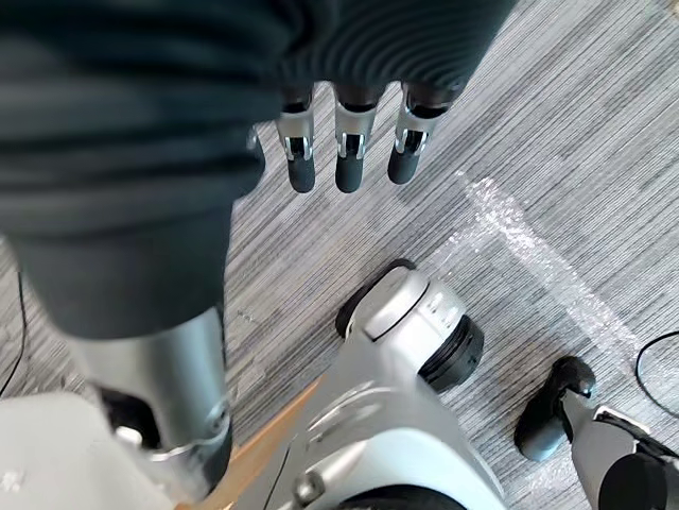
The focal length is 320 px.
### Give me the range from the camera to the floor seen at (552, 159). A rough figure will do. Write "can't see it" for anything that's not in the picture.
Approx. 55 cm.

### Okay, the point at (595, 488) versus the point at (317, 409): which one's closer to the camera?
The point at (317, 409).

